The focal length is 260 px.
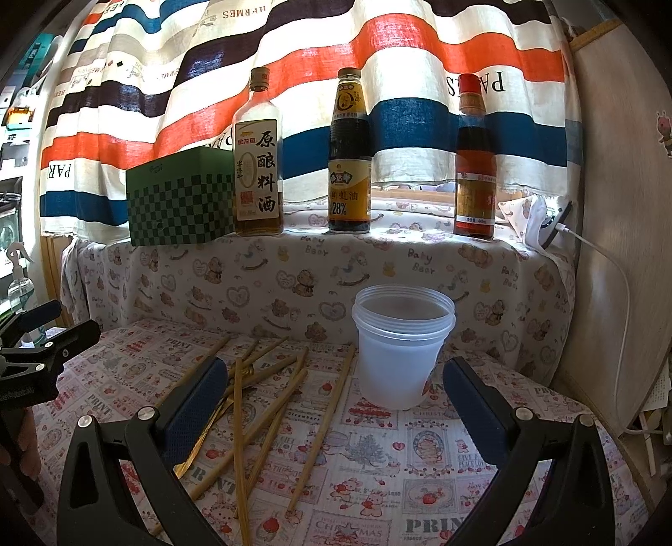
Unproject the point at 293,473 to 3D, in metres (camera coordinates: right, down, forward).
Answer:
(-0.032, 0.146, 0.156)

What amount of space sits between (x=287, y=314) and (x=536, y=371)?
0.409 meters

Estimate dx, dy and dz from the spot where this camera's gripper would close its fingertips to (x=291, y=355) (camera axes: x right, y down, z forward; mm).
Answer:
(-58, 56, 188)

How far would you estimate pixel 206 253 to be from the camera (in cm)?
33.0

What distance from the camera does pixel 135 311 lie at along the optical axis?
0.386 m

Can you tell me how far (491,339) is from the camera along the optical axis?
30.9cm

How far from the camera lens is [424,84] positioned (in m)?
0.226

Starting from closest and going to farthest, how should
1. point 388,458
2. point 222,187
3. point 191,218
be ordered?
point 388,458, point 191,218, point 222,187

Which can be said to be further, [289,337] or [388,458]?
[289,337]

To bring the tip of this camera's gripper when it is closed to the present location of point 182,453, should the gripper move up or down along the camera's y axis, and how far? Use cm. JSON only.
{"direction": "down", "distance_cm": 1.7}

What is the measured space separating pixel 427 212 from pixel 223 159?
330 mm

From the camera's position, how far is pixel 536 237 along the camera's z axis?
0.270 meters

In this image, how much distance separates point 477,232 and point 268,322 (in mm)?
316

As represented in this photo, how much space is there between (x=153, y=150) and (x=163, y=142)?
0.045 metres

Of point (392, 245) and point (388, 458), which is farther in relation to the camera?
point (392, 245)

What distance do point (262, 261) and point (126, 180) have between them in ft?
0.931

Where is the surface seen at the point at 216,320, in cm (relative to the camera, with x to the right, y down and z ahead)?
(-18.3, 5.7, 36.3)

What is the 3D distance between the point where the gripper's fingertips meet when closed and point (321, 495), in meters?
0.116

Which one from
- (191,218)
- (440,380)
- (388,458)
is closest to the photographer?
(388,458)

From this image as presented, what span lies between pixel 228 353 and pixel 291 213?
9.53 inches

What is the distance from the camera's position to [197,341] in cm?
33.9

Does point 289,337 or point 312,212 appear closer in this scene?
point 289,337

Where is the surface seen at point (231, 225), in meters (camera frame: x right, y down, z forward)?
(-0.160, -0.088, 0.364)

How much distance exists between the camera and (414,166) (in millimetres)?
264

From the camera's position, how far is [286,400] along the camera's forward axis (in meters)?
0.240

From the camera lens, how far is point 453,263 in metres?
0.292

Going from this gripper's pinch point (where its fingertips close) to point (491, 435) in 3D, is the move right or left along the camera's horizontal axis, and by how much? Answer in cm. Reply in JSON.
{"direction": "right", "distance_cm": 4.7}
